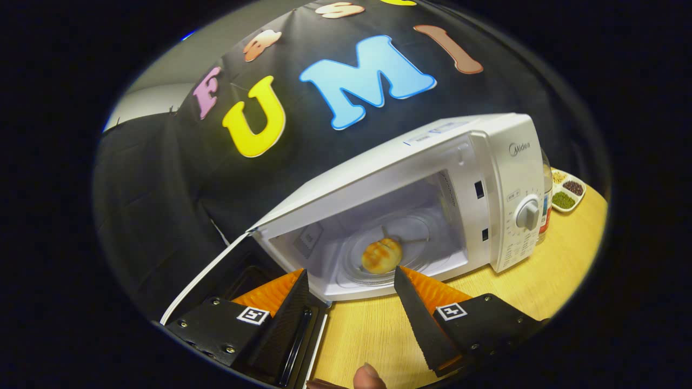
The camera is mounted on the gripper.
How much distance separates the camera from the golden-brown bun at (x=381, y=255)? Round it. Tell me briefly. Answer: It's roughly 0.29 m from the lens.
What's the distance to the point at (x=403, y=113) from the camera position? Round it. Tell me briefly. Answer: It's 0.41 m away.
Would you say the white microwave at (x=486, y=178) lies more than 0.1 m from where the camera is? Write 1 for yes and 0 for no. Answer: 1
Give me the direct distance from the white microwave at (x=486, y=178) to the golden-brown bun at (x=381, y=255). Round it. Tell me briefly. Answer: 0.22 m or so.
